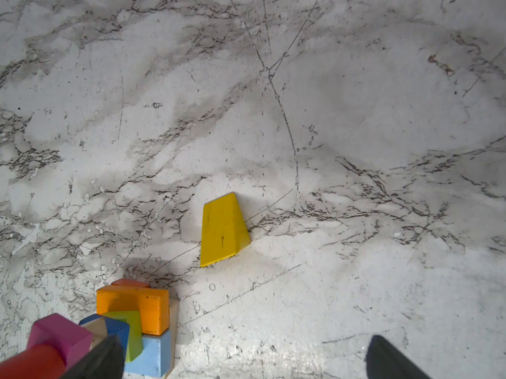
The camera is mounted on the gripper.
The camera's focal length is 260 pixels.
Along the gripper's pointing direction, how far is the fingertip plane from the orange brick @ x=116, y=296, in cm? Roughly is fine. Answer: 9 cm
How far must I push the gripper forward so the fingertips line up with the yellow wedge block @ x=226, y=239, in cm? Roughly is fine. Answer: 9 cm
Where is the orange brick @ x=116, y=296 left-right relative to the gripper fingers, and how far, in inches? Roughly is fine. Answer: left 4 in
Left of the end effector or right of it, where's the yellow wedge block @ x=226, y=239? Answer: left
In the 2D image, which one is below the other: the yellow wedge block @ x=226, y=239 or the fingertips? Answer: the fingertips
